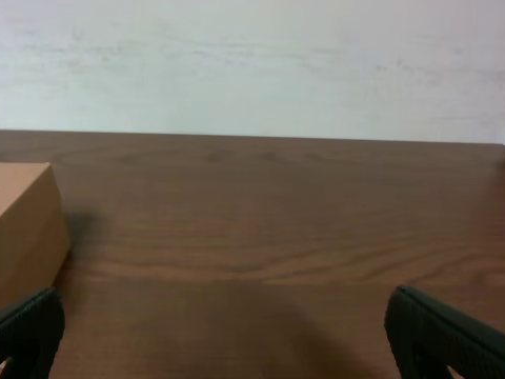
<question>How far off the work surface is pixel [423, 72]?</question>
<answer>around 12.5 centimetres</answer>
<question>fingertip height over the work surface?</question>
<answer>around 16.9 centimetres</answer>
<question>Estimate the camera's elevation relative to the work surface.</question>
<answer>around 24.8 centimetres</answer>
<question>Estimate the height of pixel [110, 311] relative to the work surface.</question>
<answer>around 0.0 centimetres</answer>
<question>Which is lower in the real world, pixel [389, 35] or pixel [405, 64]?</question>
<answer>pixel [405, 64]</answer>
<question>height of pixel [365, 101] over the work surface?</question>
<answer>around 7.2 centimetres</answer>
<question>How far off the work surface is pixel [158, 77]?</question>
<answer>around 9.9 centimetres</answer>
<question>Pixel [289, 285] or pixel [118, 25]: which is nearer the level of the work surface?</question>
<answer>pixel [289, 285]</answer>
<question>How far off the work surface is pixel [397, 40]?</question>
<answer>around 17.2 centimetres</answer>
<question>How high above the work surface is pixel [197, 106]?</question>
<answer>around 5.1 centimetres</answer>
